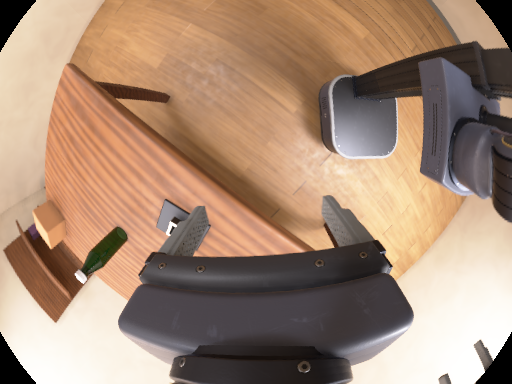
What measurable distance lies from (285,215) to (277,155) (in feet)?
1.492

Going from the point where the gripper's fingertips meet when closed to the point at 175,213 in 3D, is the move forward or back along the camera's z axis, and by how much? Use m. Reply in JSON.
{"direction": "forward", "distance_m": 0.228}

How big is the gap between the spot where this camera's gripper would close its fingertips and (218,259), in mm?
93

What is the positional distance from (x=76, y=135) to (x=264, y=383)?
0.675 m

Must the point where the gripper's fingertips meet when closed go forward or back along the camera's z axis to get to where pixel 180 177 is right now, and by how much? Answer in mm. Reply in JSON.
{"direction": "forward", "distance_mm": 201}

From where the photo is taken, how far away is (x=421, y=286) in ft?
4.098

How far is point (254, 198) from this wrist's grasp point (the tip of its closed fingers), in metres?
1.092

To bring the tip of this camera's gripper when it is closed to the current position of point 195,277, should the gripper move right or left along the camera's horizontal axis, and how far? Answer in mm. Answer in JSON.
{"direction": "left", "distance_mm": 32}

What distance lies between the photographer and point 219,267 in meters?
0.069

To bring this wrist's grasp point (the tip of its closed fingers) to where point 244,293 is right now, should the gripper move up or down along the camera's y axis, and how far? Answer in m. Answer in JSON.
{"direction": "down", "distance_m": 0.020}

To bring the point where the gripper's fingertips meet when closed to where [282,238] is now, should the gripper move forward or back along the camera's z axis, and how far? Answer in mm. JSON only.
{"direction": "forward", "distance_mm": 252}

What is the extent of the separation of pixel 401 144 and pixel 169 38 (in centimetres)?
194.2

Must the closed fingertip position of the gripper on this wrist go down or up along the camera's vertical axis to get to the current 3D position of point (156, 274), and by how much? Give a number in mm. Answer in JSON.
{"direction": "down", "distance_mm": 20}

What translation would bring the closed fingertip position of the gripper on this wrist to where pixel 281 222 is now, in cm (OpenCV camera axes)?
(18.8, 21.6, 115.8)

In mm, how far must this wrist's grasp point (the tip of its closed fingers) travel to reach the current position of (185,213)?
287

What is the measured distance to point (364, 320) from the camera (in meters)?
0.036

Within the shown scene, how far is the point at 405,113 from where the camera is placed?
0.932m

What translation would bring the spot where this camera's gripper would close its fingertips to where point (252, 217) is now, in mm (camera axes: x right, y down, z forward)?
(-15, 41, 233)

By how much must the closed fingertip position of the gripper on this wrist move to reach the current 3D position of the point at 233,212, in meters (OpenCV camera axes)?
(-0.058, 0.029, 0.228)

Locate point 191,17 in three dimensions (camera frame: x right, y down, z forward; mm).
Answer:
(-461, -1246, 747)
